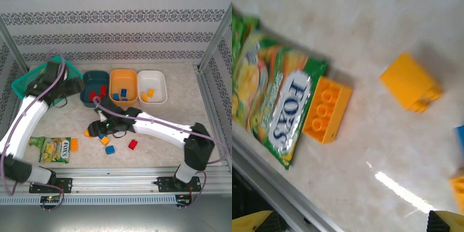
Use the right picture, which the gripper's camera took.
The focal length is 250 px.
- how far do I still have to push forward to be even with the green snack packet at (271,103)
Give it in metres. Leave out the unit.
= 0.210
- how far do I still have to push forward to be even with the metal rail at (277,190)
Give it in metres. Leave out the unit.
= 0.204
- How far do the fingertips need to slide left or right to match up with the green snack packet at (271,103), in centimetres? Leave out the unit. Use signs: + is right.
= -9.6
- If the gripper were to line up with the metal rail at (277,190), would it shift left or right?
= left
